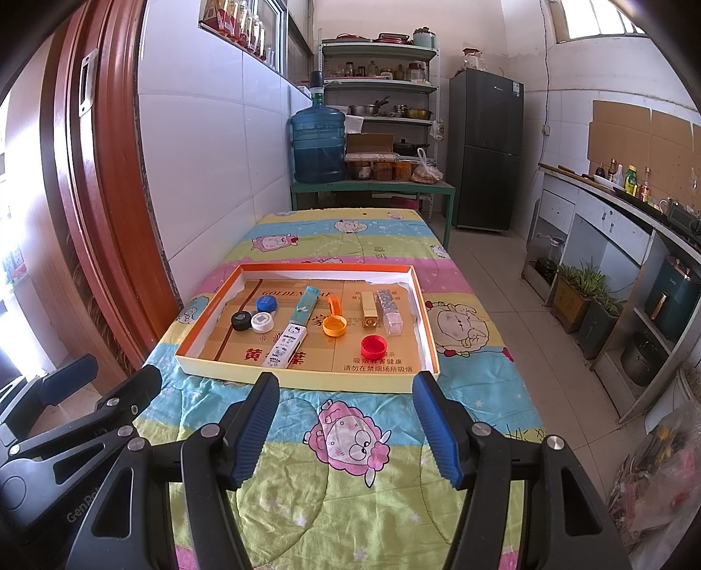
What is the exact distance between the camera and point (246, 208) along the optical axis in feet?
2.339

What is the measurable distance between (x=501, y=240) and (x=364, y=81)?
5.939 feet

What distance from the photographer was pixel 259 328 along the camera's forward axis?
1.116ft

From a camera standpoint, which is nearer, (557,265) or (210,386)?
(210,386)

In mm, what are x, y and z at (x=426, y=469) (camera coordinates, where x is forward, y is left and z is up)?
(201, -70, -146)

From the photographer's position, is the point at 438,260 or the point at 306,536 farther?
the point at 438,260

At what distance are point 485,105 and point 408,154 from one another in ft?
2.798

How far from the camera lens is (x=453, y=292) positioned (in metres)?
0.429

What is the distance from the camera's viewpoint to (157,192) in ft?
1.087

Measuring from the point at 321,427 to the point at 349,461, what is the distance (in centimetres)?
4.6

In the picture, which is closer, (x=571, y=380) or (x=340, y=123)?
(x=571, y=380)

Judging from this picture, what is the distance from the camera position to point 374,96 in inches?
75.19

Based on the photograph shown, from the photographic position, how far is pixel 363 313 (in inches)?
14.03

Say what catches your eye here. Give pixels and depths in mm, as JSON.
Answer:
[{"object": "shallow box", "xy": [302, 377], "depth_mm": 264}, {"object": "black cap", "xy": [240, 320], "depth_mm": 348}, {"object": "red cap", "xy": [373, 347], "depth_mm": 322}, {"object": "quilt-covered worktop", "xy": [351, 443], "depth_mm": 227}]

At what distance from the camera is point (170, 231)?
15.13 inches

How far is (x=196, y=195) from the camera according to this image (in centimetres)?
44.9

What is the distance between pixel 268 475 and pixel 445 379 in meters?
0.213

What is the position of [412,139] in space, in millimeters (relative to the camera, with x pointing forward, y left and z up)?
(2117, -601, 1556)
